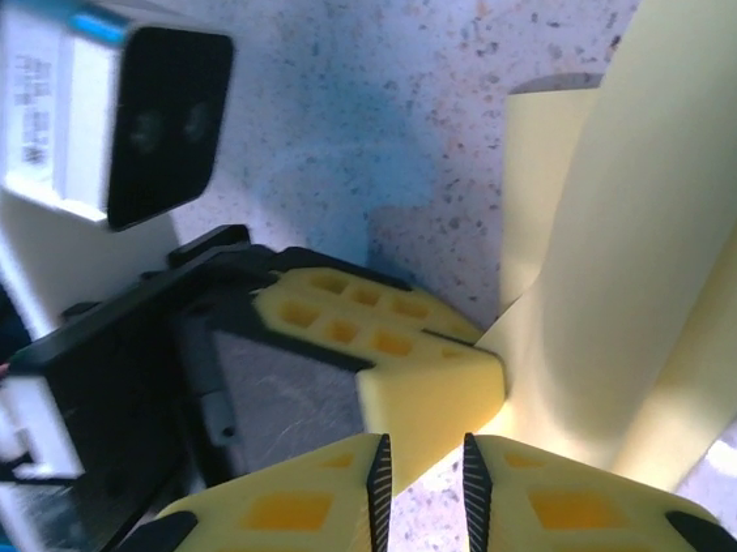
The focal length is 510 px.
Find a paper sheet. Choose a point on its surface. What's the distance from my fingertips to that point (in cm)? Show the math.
Where the fingertips would meet: at (427, 458), depth ≈ 9.3 cm
Paper sheet: at (710, 71), depth ≈ 8.4 cm
Forward = object depth - fingertip depth = 8.4 - 9.3 = -0.9 cm
Right of the fingertips ≈ 4.7 cm
Down from the fingertips ≈ -6.7 cm
Distance = sqrt(forward^2 + right^2 + down^2) = sqrt((-0.9)^2 + 4.7^2 + (-6.7)^2) = 8.2 cm
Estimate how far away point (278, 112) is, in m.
0.206
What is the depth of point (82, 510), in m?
0.101
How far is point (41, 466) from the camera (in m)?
0.100
